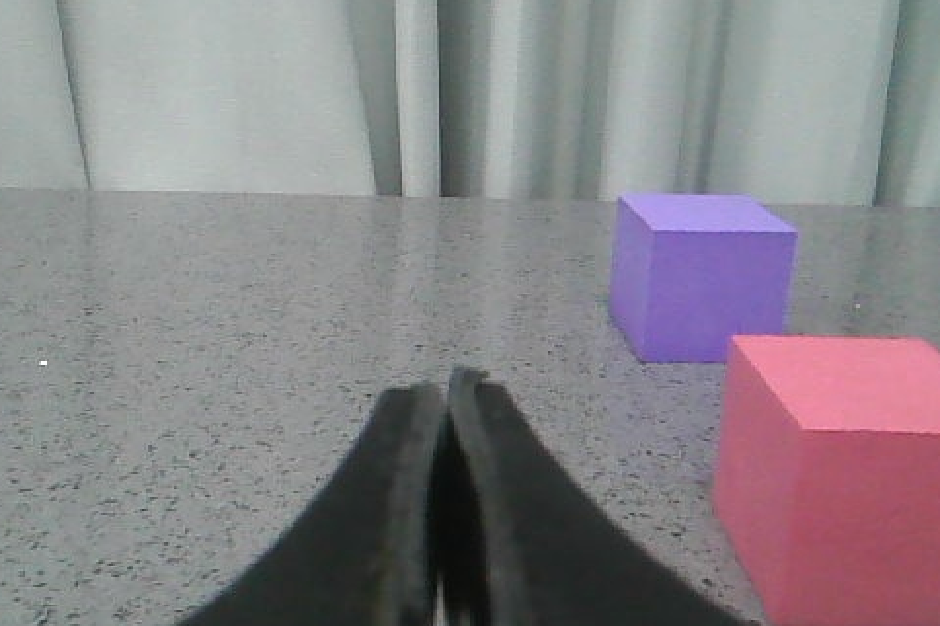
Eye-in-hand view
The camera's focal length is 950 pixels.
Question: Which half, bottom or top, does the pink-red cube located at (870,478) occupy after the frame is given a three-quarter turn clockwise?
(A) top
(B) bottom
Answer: A

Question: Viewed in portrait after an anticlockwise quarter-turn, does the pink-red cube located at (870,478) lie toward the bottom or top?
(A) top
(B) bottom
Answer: A

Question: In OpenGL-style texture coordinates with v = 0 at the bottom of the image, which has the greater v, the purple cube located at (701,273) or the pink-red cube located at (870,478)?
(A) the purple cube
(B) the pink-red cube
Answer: A

